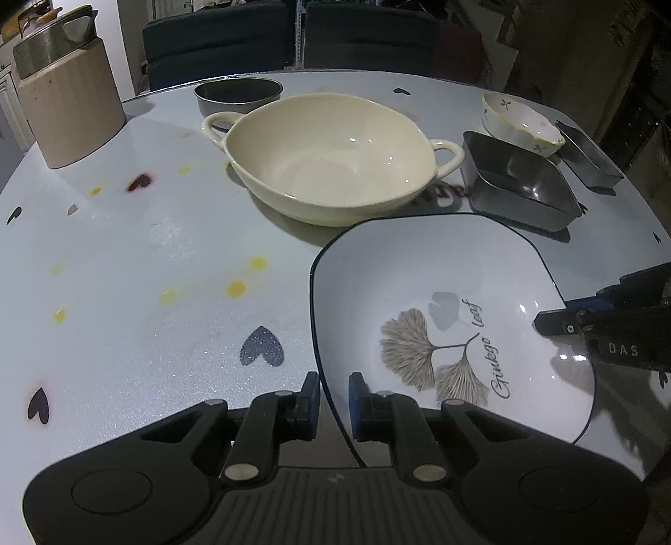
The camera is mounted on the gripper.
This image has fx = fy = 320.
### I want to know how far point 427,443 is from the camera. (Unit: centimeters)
roughly 6.7 cm

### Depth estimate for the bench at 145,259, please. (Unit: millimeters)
roughly 235 mm

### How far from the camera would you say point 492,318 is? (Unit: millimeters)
roughly 221 mm

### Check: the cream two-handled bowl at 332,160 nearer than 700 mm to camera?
yep

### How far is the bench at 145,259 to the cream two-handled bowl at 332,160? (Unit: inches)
roughly 8.1 in

